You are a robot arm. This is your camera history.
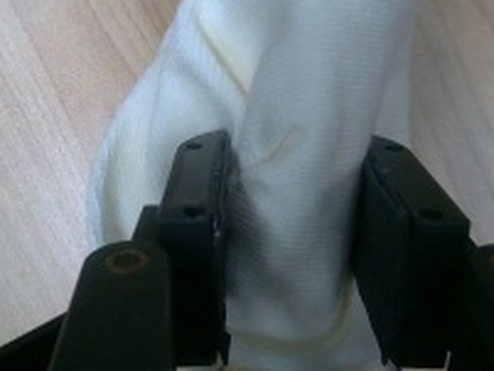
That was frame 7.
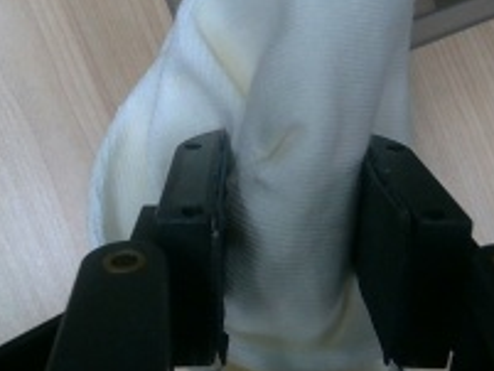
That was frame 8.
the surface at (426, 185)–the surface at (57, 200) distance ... 19 cm.
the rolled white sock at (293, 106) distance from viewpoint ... 9 cm.
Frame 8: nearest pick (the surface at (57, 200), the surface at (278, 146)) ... The surface at (278, 146).
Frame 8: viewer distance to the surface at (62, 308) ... 24 cm.
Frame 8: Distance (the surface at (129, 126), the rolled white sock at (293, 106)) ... 6 cm.
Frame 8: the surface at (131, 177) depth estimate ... 14 cm.
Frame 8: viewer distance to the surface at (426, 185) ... 8 cm.
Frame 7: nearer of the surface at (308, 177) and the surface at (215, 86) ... The surface at (308, 177).
